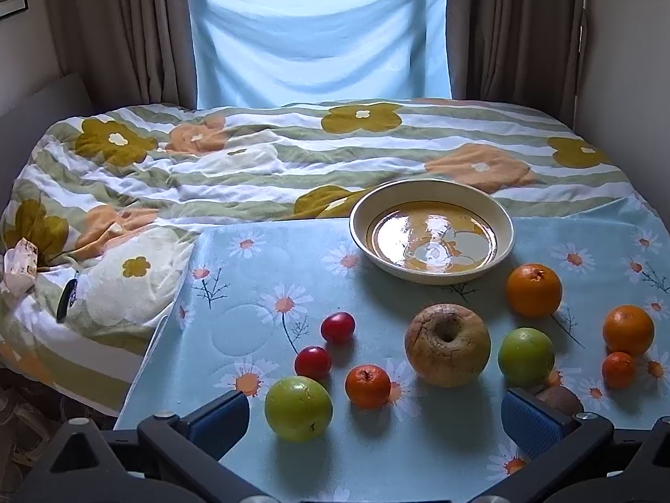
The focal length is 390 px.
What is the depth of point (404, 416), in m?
0.33
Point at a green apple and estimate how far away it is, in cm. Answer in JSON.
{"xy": [297, 405], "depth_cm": 28.8}
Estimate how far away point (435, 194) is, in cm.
53.0
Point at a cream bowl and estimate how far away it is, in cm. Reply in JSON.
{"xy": [382, 199], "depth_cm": 51.5}
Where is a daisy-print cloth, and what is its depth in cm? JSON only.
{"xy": [242, 313], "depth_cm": 41.6}
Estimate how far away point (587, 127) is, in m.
1.32
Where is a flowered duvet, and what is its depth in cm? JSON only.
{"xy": [113, 196], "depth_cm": 94.8}
